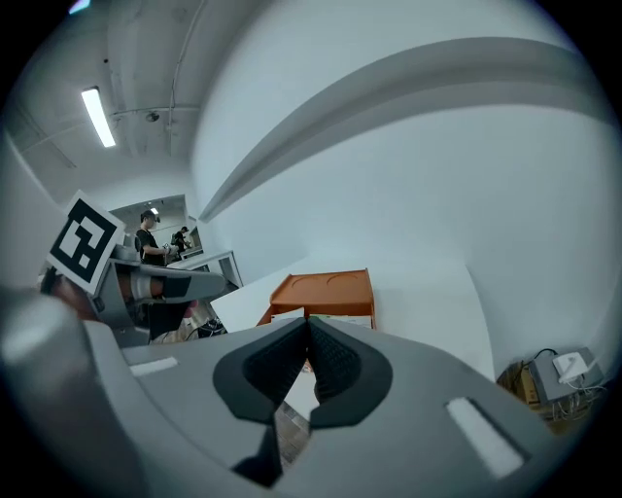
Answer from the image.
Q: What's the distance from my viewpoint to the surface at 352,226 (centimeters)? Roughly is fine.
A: Maybe 66 centimeters.
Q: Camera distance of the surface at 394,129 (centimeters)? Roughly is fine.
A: Maybe 42 centimeters.
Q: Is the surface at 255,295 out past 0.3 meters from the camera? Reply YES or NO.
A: YES
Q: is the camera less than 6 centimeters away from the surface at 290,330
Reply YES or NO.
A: NO
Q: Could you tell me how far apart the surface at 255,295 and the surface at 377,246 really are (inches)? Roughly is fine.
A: Roughly 21 inches.
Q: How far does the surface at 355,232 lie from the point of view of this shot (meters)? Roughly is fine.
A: 0.66 meters, roughly.
